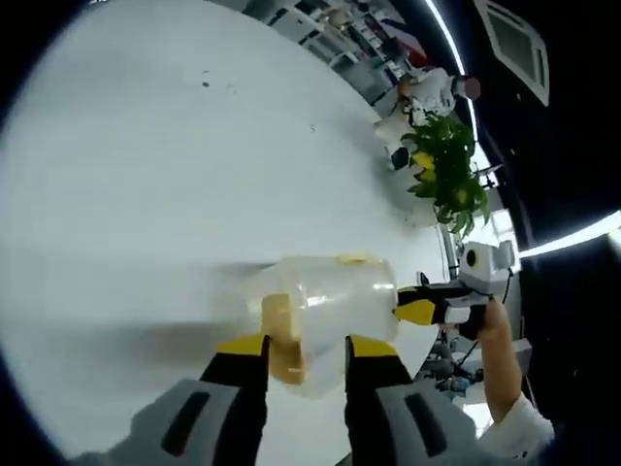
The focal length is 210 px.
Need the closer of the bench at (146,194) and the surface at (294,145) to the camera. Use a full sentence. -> Of the bench at (146,194) and the surface at (294,145), nearest the camera position is the bench at (146,194).
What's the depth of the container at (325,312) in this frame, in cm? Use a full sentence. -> The camera is separated from the container at (325,312) by 13.5 cm.
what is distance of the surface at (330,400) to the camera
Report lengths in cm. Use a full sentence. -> The camera is separated from the surface at (330,400) by 21.1 cm.
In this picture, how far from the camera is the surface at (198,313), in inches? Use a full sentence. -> The surface at (198,313) is at a depth of 5.7 in.
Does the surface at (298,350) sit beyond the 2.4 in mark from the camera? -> Yes
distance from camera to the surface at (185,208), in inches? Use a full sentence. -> From where the picture was taken, the surface at (185,208) is about 6.2 in away.
